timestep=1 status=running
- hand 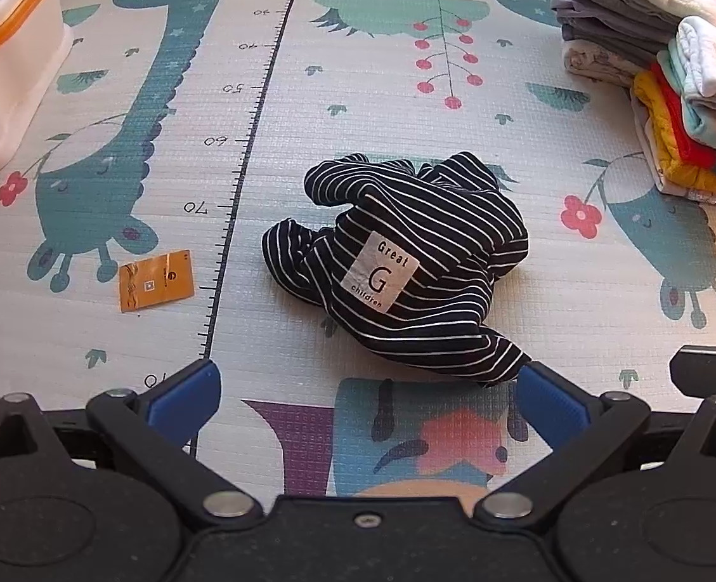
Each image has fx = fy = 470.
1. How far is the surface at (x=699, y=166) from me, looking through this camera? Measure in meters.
0.482 metres
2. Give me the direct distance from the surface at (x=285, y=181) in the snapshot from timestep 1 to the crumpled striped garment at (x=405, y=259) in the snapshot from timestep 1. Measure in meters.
0.220 metres
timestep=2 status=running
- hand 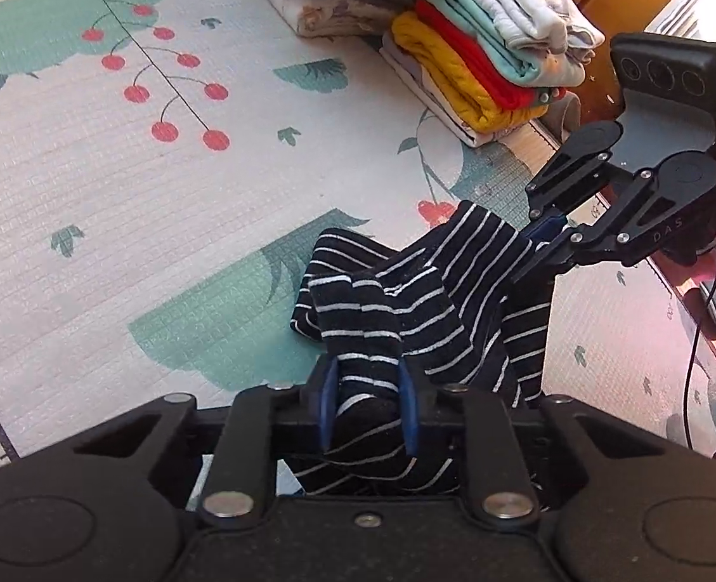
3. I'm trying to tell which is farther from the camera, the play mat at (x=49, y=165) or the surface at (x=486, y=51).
the surface at (x=486, y=51)
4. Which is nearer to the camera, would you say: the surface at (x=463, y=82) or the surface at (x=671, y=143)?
the surface at (x=671, y=143)
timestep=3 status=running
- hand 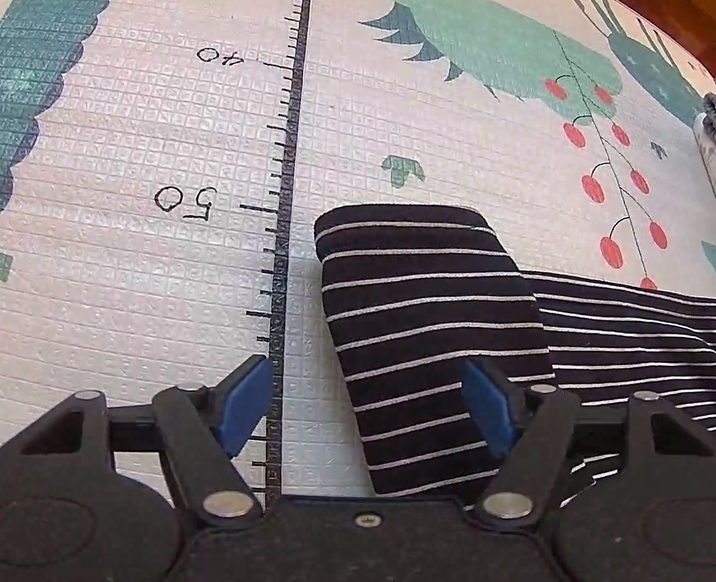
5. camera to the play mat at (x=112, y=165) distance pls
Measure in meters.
0.195 metres
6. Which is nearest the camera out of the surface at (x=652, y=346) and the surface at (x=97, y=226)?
the surface at (x=97, y=226)
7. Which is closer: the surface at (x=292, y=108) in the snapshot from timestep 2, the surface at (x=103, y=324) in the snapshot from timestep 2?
the surface at (x=103, y=324) in the snapshot from timestep 2
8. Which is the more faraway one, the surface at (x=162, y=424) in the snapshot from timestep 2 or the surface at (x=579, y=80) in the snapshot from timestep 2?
the surface at (x=579, y=80) in the snapshot from timestep 2
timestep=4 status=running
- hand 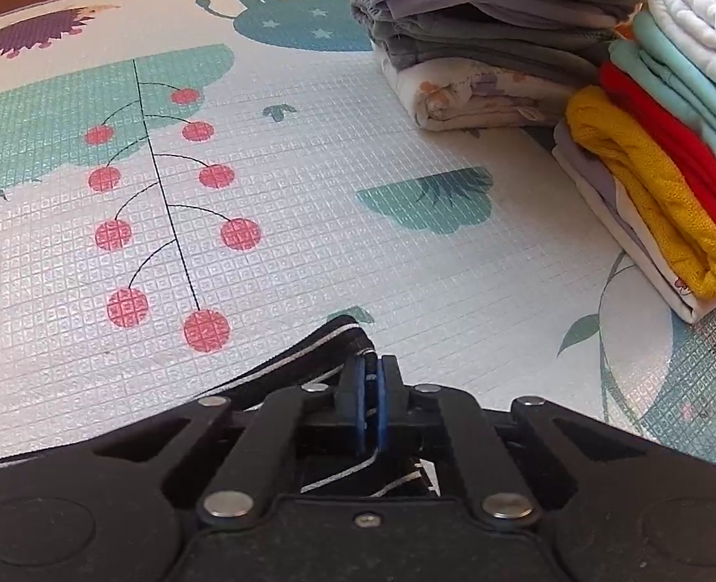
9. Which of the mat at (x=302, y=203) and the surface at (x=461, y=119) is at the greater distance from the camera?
the surface at (x=461, y=119)
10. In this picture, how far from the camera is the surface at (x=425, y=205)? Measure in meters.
0.308 metres
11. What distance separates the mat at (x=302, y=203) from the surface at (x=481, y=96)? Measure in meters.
0.175 metres
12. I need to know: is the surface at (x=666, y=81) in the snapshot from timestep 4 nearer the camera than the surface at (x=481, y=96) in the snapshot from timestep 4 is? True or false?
true
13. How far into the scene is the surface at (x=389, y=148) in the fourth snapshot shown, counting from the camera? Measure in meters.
0.338 metres
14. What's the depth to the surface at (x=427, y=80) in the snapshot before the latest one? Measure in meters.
0.295 metres
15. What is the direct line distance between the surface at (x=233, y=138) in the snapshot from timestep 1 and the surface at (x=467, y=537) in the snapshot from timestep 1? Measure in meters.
0.582 metres
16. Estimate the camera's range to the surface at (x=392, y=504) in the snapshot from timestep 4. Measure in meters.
0.063 metres
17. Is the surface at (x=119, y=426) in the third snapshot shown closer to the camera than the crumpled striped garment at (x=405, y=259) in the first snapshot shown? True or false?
true
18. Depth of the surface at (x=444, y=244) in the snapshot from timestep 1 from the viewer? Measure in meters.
0.403 metres
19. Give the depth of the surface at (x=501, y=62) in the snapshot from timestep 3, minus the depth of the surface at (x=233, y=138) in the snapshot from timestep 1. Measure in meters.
-0.223 metres
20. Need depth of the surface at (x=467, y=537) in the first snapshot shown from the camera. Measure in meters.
0.054 metres
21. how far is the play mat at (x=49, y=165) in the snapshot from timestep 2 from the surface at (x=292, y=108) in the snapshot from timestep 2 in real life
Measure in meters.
0.243 metres
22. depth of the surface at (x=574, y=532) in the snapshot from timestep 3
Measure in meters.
0.052 metres
